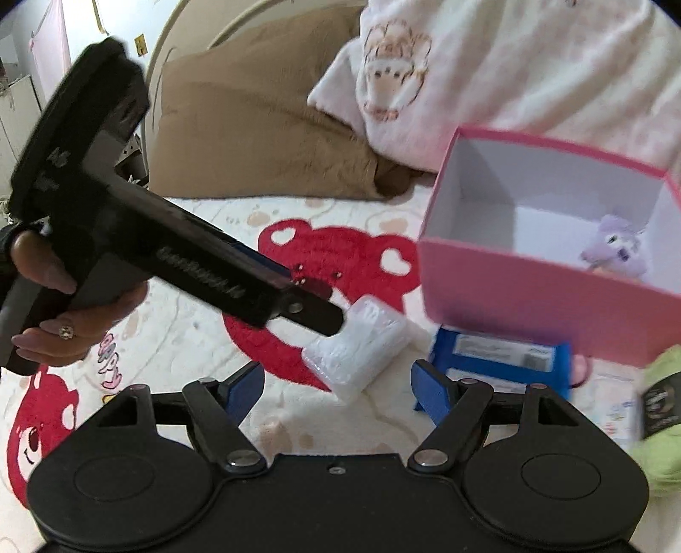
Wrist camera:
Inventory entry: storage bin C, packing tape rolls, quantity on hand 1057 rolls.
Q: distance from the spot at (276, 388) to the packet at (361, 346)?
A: 0.087 m
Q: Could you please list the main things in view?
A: Pillows, an open box, a small toy, packets, a green item, a hand and black grippers
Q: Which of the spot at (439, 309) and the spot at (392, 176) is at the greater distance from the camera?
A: The spot at (392, 176)
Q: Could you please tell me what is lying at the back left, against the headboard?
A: It is a brown pillow.
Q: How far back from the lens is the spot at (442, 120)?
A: 0.333 m
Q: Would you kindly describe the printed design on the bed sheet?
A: Red cartoon bears on white
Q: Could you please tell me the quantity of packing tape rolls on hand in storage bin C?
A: There are 1057 rolls of packing tape on hand in storage bin C.
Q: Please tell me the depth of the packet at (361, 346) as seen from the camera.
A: 0.265 m
